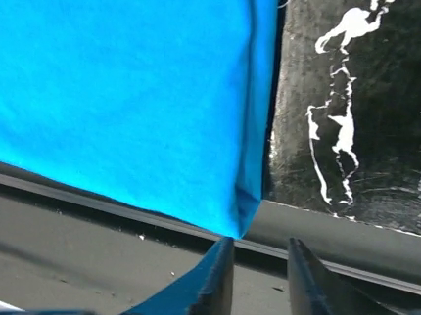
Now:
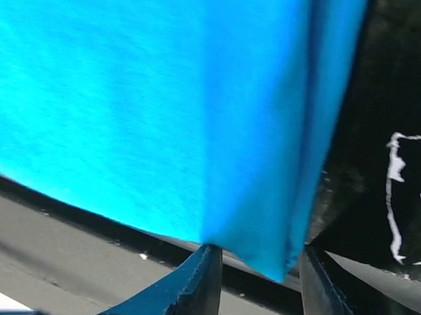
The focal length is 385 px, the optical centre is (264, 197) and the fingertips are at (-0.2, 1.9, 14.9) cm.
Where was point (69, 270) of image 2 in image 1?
[76, 264]
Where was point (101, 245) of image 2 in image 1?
[105, 233]
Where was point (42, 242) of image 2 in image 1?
[53, 241]
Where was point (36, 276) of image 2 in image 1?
[46, 276]
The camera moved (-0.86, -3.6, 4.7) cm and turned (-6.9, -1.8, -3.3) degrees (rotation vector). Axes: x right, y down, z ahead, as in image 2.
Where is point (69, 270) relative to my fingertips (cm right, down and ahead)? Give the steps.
Same point in image 1: (76, 264)
Lens distortion: small
Without the rotation = (76, 264) rotated by (6.9, 1.8, 3.3) degrees = (91, 206)
Parallax in y = 206 - 270 = -64 px
Pixels from centre = 206 - 197 = 9 px
Depth = (focal length · move down - pixels from centre · move ahead) / parallax = (385 · (-3.6) - 9 · 4.7) / (-64) = (-1386 - 42.3) / (-64) = -1428.3 / (-64) = 22.3 cm
Right of the camera = (x - centre x) · depth / focal length = (69 - 264) · 22.3 / 385 = -11.3 cm
Down from the camera = (y - centre y) · depth / focal length = (270 - 197) · 22.3 / 385 = 4.2 cm
Offset = (right, down, depth) - fingertips = (-11.3, 4.2, 22.3) - (-0.2, 1.9, 14.9) = (-11.1, 2.3, 7.4) cm
Between the fingers? no
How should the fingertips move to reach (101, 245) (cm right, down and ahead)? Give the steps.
Same point in image 1: (105, 233)
Lens distortion: small
Without the rotation = (105, 233) rotated by (6.9, 1.8, 3.3) degrees = (119, 178)
Parallax in y = 178 - 245 = -67 px
Pixels from centre = 178 - 197 = -19 px
Depth = (focal length · move down - pixels from centre · move ahead) / parallax = (385 · (-3.6) - (-19) · 4.7) / (-67) = (-1386 - (-89.3)) / (-67) = -1296.7 / (-67) = 19.4 cm
Right of the camera = (x - centre x) · depth / focal length = (101 - 264) · 19.4 / 385 = -8.2 cm
Down from the camera = (y - centre y) · depth / focal length = (245 - 197) · 19.4 / 385 = 2.4 cm
Offset = (right, down, depth) - fingertips = (-8.2, 2.4, 19.4) - (-0.2, 1.9, 14.9) = (-8.0, 0.5, 4.5) cm
Between the fingers? no
